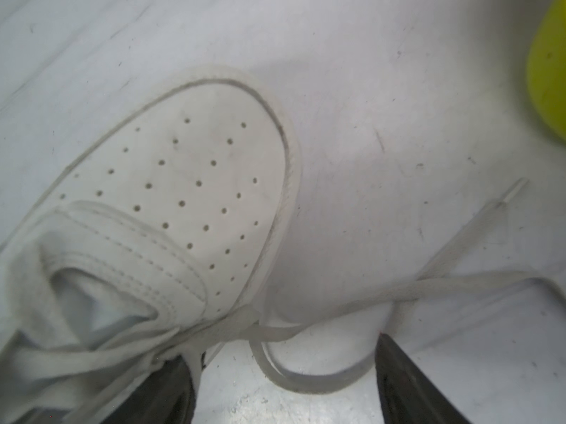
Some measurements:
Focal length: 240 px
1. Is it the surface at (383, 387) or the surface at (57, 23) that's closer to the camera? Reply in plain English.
Of the surface at (383, 387) and the surface at (57, 23), the camera is closer to the surface at (383, 387).
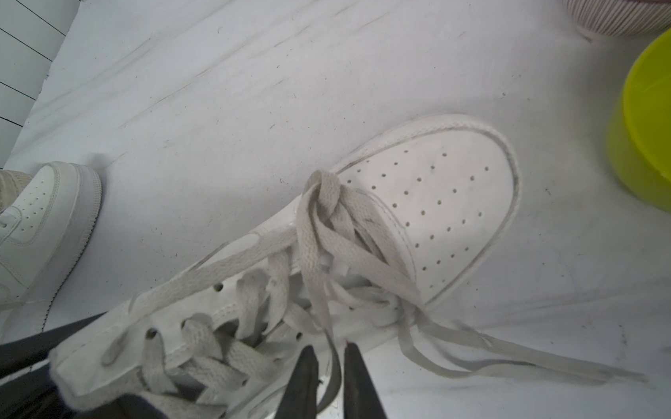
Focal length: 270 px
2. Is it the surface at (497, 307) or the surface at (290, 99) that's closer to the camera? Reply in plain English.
Of the surface at (497, 307) and the surface at (290, 99), the camera is closer to the surface at (497, 307).
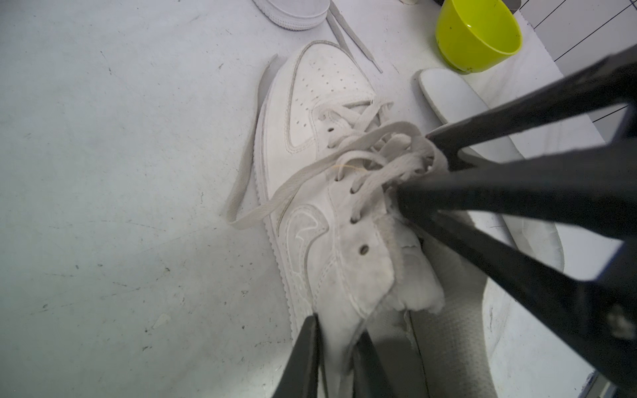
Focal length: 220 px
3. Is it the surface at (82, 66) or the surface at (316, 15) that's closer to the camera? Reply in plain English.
Of the surface at (82, 66) and the surface at (316, 15), the camera is closer to the surface at (82, 66).
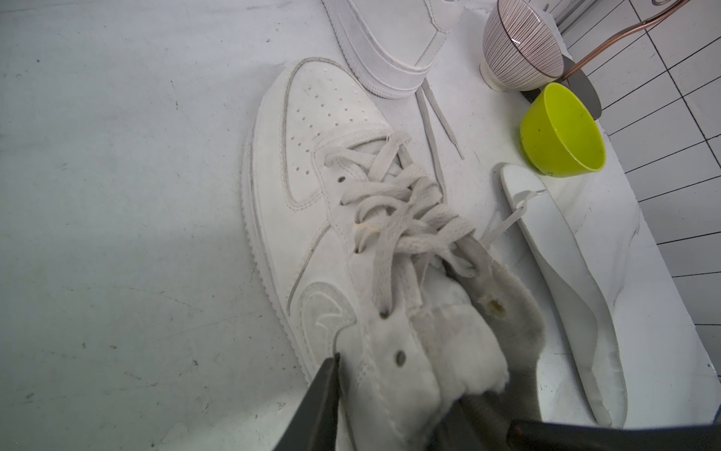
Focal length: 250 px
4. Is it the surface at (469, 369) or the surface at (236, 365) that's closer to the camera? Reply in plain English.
Of the surface at (469, 369) and the surface at (236, 365), the camera is closer to the surface at (469, 369).
